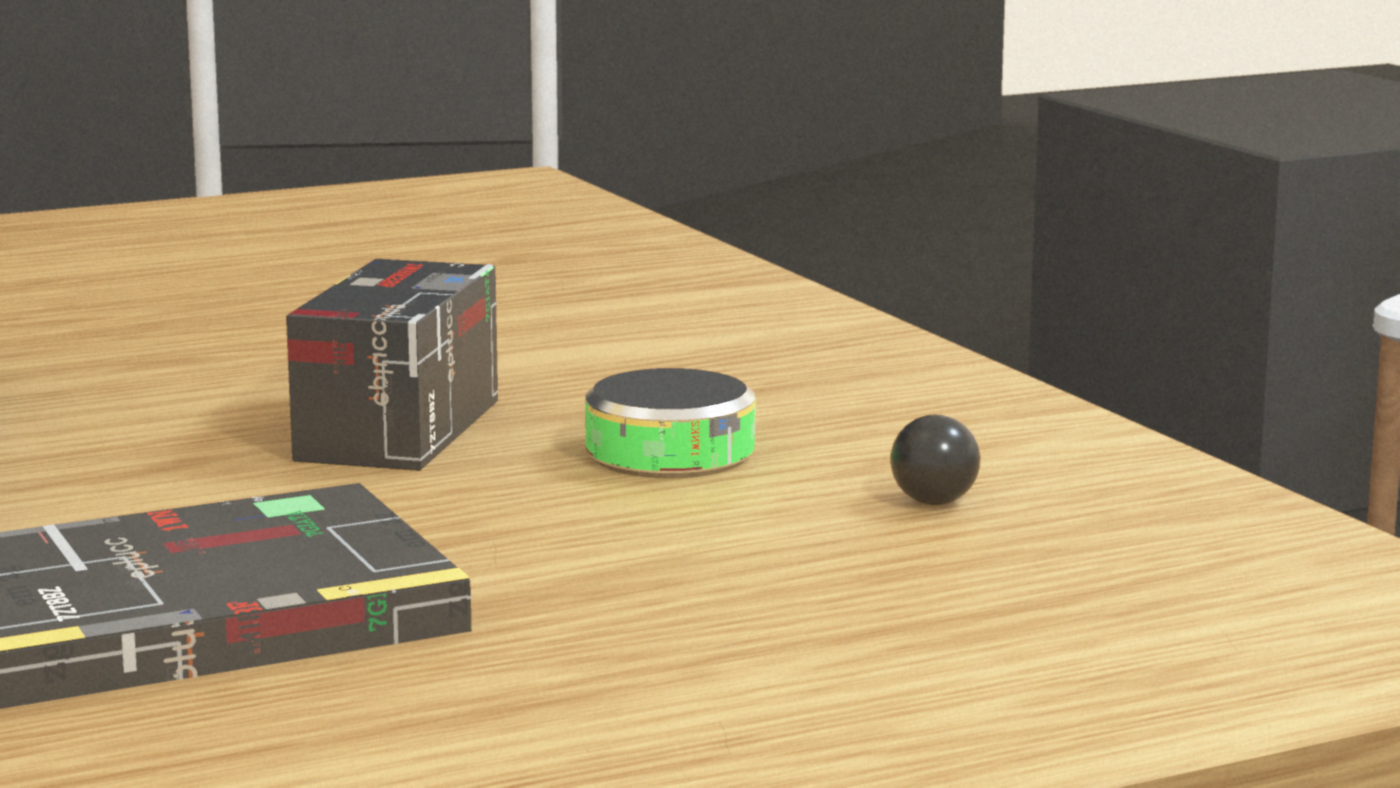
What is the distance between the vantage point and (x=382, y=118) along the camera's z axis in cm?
296.5

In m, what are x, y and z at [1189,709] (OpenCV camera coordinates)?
(0.187, 0.121, 1.006)

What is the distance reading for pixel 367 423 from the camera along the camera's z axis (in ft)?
4.247

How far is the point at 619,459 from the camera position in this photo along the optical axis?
4.220 feet

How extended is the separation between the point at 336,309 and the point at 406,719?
1.154 feet

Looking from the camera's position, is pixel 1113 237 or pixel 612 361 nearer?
pixel 612 361

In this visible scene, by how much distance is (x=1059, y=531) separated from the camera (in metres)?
1.209

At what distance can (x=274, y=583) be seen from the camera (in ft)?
3.516

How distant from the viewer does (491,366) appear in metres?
1.398

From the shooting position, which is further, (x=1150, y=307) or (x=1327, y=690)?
(x=1150, y=307)

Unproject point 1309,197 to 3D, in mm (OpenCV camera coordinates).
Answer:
(762, -246, 3287)

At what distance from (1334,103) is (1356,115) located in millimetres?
98

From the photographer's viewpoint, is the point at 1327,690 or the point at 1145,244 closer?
the point at 1327,690

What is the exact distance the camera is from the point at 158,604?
1048 millimetres

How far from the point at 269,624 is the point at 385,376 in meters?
0.262

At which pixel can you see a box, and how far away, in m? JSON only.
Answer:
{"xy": [392, 363], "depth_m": 1.283}

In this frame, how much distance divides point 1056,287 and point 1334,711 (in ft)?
9.052

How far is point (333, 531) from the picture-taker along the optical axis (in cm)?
113.5
